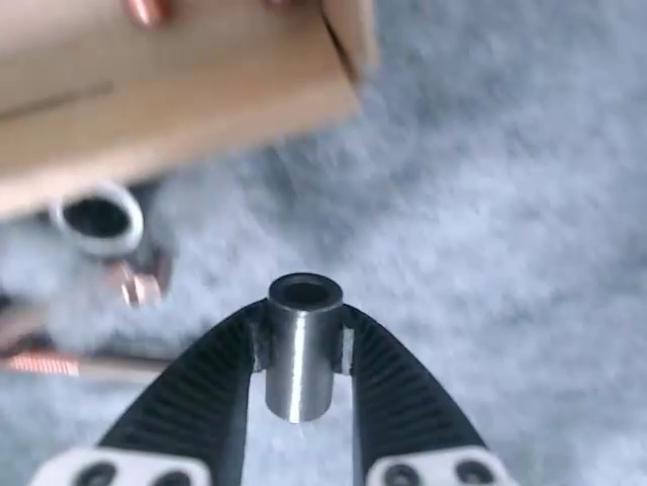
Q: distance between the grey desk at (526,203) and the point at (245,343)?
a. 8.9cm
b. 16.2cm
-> a. 8.9cm
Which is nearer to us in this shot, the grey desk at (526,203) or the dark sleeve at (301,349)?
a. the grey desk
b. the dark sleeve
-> b. the dark sleeve
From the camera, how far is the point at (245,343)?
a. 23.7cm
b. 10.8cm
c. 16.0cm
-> b. 10.8cm
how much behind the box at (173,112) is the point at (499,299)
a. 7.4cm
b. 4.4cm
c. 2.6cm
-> a. 7.4cm
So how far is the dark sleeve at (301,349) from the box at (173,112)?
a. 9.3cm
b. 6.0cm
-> b. 6.0cm
